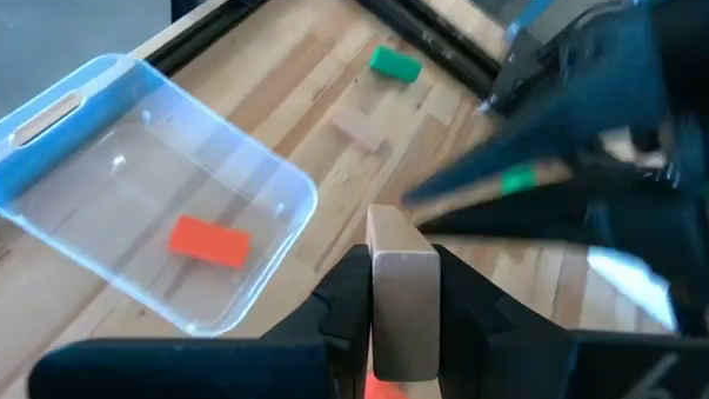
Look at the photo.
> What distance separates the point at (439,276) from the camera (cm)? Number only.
8.4
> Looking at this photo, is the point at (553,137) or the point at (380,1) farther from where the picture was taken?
point at (380,1)
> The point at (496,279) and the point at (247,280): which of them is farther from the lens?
point at (496,279)
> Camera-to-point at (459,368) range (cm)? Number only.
7.2
